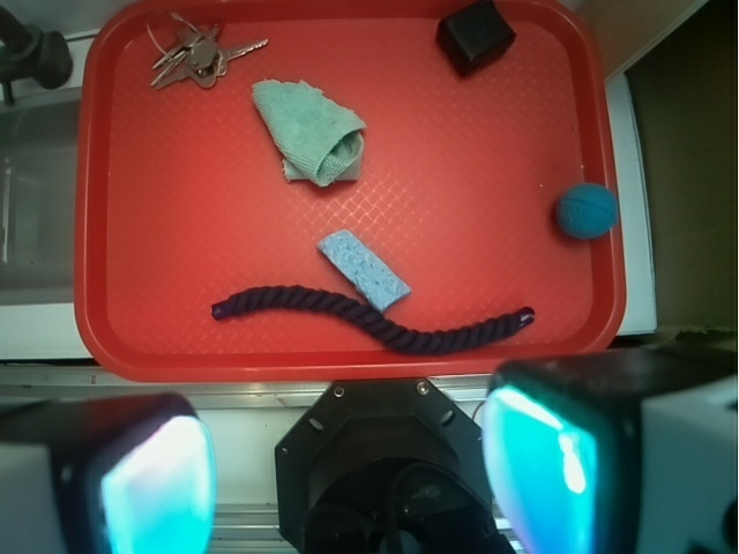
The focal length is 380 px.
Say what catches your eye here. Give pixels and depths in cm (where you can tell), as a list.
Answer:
- light blue sponge (364, 268): 29.7 cm
- blue ball (587, 211): 28.6 cm
- red tray (174, 230): 30.9 cm
- navy braided rope (380, 320)
- folded green cloth (312, 133): 29.2 cm
- black box (475, 34): 29.9 cm

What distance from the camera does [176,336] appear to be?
30.3cm

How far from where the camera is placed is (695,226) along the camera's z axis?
284mm

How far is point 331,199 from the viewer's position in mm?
313

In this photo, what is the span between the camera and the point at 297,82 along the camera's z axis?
31.6 centimetres

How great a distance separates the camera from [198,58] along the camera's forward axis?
30.7 cm

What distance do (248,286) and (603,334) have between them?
28.7cm

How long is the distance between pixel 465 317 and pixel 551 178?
14.1 cm

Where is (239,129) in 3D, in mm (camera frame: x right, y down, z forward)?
(-93, -128, 314)

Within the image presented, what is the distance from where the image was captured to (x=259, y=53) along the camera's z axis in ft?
1.04

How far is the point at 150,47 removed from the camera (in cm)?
31.5

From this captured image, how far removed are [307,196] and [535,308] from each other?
0.680ft

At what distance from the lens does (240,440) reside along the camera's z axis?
0.30m

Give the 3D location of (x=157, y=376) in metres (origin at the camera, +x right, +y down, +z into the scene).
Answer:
(-0.149, 0.073, 0.288)

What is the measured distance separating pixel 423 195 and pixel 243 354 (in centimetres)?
19.5
